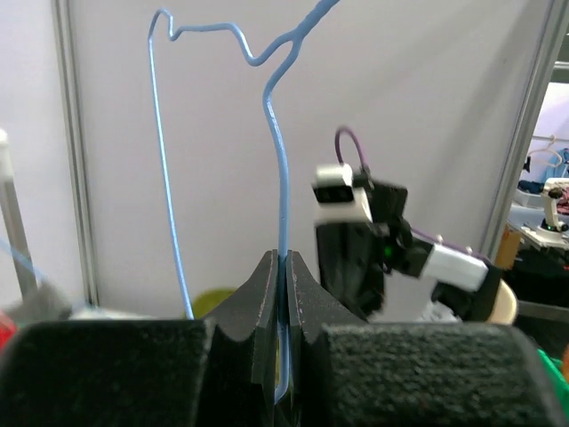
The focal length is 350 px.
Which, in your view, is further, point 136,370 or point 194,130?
point 194,130

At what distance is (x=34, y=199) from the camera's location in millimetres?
801

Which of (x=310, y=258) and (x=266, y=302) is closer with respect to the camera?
(x=266, y=302)

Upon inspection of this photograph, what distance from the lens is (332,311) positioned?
0.084 metres

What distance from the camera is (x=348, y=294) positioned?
34.8 cm

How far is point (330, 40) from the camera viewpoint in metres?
0.716

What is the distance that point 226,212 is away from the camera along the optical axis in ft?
2.919

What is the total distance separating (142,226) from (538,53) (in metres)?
0.974

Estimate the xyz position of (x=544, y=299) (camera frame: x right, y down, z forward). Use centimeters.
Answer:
(169.6, 52.8, 226.6)

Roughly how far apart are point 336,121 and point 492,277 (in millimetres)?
445

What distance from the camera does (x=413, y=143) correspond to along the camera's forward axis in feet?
2.464

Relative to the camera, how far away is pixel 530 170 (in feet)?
9.728

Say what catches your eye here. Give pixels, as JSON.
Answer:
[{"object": "thin blue wire hanger", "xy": [284, 177]}]

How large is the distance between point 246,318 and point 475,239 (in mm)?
837

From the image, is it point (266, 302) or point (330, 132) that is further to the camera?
point (330, 132)

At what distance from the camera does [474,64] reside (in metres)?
0.686

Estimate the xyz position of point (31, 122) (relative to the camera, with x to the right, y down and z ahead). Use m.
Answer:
(-0.565, -0.214, 0.764)

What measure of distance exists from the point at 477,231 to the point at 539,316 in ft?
6.600
